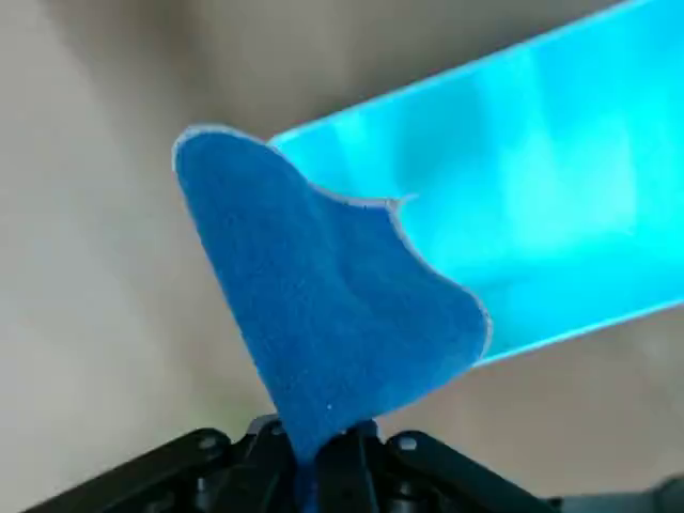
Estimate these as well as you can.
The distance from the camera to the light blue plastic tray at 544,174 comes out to 40 centimeters.
